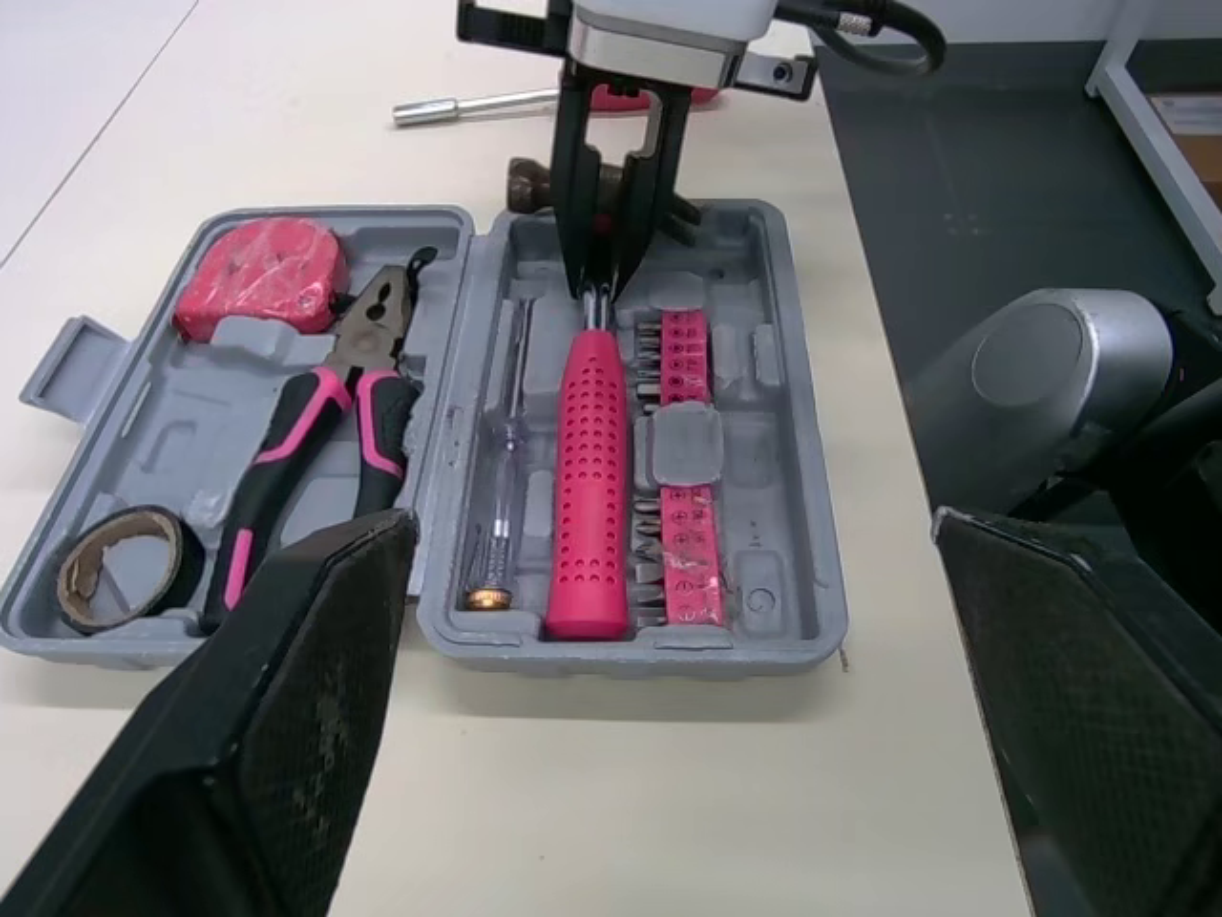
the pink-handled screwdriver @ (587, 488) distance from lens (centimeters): 23.4
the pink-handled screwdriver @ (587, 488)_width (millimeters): 22
